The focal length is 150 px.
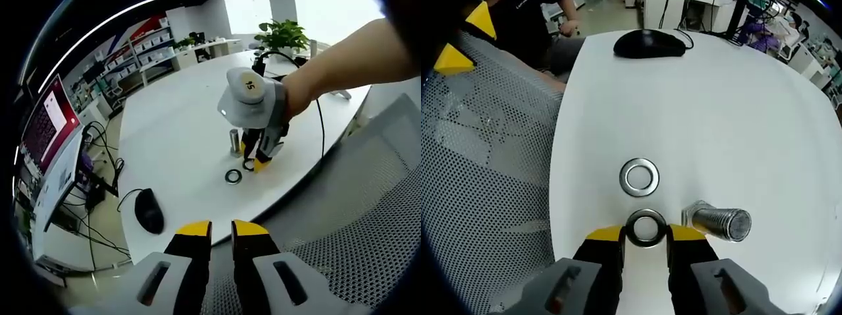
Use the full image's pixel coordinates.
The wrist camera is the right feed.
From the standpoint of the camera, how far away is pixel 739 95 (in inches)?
6.25

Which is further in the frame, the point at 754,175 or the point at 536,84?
the point at 536,84

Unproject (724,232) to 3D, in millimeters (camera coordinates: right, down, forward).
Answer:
(47, 38, 58)

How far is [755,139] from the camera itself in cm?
13.8

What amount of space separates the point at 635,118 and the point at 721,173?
0.106 meters

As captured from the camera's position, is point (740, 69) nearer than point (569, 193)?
No

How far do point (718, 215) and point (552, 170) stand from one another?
155mm

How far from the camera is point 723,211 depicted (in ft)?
0.229

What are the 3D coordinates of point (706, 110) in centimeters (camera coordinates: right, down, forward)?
(8.7, -5.6, 15.3)

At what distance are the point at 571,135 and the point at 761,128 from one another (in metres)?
0.238

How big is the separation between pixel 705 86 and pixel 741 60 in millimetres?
154

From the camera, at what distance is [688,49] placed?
0.639ft

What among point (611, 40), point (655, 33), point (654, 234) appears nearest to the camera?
point (654, 234)

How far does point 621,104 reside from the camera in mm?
163

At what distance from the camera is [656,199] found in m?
0.129

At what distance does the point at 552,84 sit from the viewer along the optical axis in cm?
17.5

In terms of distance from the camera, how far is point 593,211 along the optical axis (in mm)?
131
